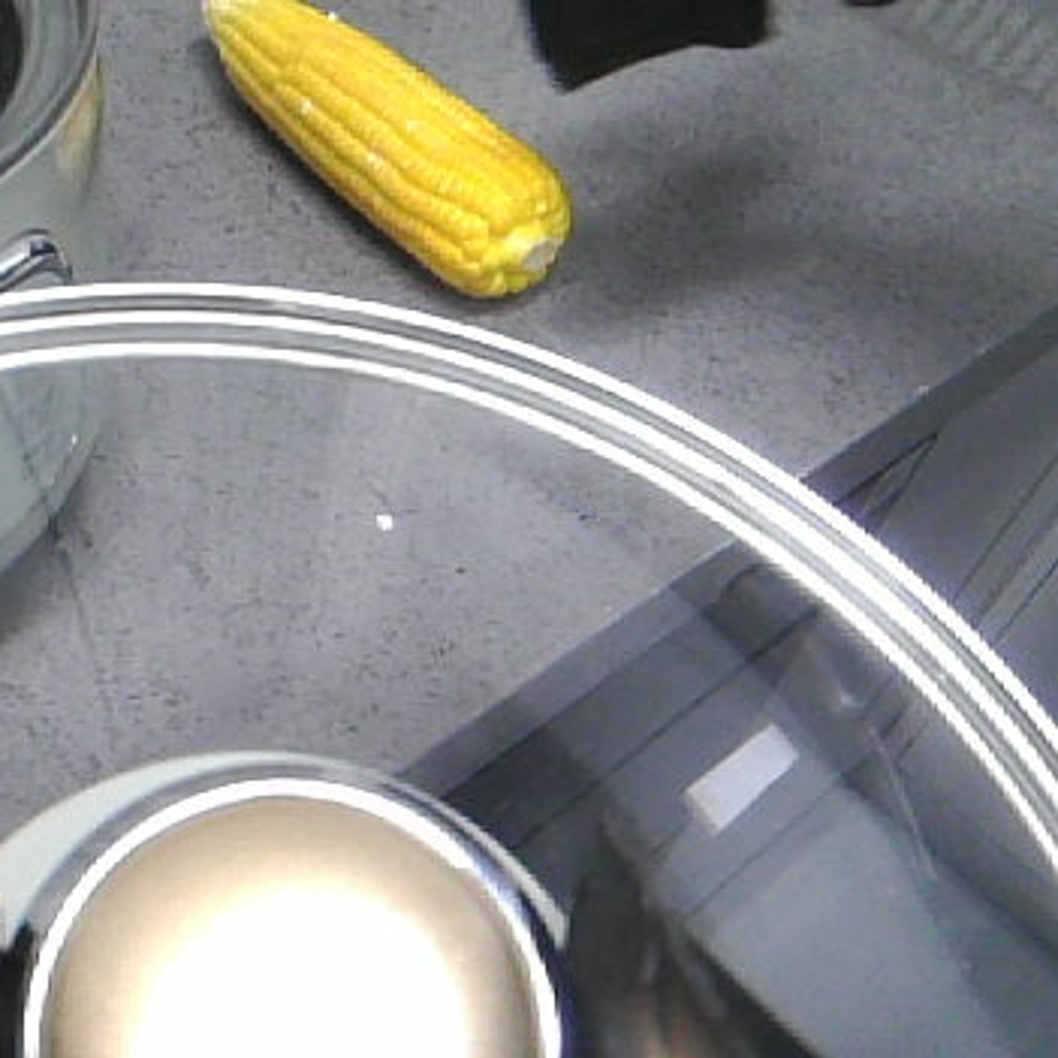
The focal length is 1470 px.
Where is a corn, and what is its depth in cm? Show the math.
Position in the image: (441, 179)
Edges: (335, 185), (425, 72)
Span in pixels = √((425 - 335)² + (185 - 72)²) = 144 px
True span ≈ 4.9 cm
Distance = focal length × true span / span in pixels = 1470 × 4.9 / 144 = 50.0 cm
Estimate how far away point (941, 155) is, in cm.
62.2
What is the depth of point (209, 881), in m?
0.109
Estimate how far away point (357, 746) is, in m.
0.392
